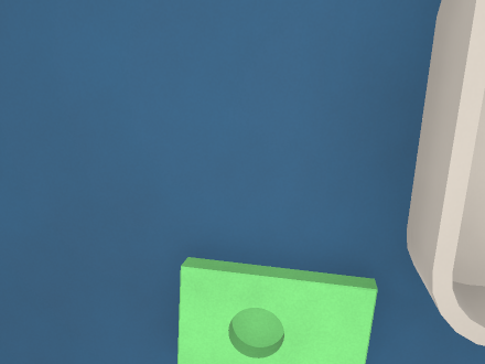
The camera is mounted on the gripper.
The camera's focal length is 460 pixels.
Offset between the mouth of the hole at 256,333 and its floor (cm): 0.7
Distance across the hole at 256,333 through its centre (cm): 1.9
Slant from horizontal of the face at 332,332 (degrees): 0
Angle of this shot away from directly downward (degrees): 14
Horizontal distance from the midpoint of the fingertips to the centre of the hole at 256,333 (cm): 0.4
